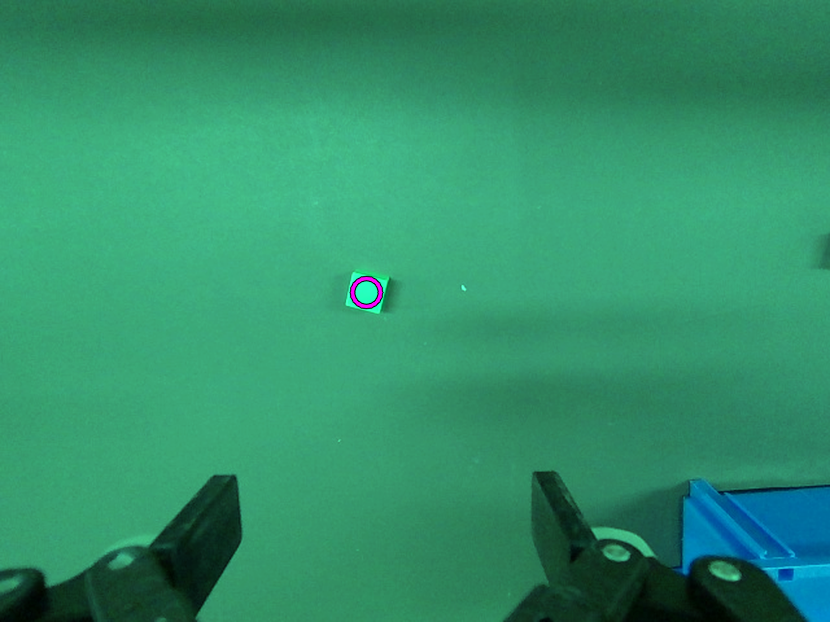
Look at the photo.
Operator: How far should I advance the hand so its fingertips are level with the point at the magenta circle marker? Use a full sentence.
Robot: Depth-wise, along the approach, the point at the magenta circle marker lies in front of the fingers by 353 mm.
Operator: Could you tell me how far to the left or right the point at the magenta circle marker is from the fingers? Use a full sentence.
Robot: I need to move sideways to line up with the point at the magenta circle marker, and the move is 44 mm to the left.
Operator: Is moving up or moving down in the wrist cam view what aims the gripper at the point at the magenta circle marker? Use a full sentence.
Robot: In the camera picture, the jaws need to travel toward the point at the magenta circle marker by going up.
